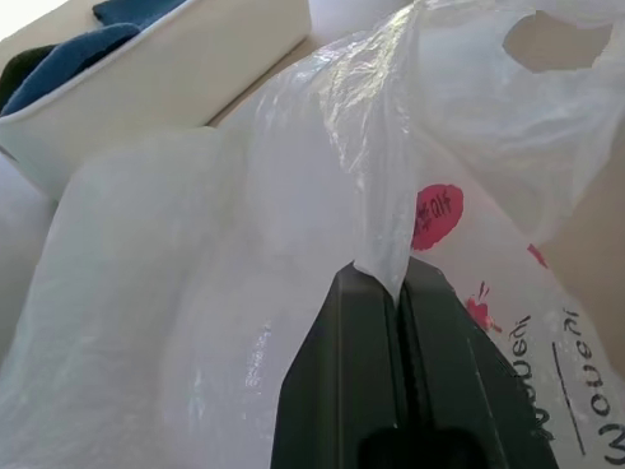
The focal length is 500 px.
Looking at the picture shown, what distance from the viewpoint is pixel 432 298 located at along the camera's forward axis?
0.247ft

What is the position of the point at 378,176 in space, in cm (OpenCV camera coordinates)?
(1.2, -1.0, 9.1)

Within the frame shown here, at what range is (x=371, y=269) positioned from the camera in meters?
0.08

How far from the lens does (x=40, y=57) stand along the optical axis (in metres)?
0.31

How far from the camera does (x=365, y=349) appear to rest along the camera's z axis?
66 mm

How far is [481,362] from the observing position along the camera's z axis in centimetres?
6.5

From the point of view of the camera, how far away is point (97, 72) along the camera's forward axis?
0.27 metres

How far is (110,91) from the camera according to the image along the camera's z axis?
0.921 ft

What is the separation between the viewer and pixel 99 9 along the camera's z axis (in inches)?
13.82

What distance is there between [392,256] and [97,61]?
10.14 inches

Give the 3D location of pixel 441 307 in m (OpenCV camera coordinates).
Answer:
(0.019, 0.011, 0.073)

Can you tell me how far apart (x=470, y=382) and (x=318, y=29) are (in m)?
0.40

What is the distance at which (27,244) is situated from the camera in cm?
32.4

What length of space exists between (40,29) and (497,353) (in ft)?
1.21

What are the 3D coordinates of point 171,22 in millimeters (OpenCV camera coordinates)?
(-82, -124, 294)

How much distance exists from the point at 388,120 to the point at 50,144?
239mm
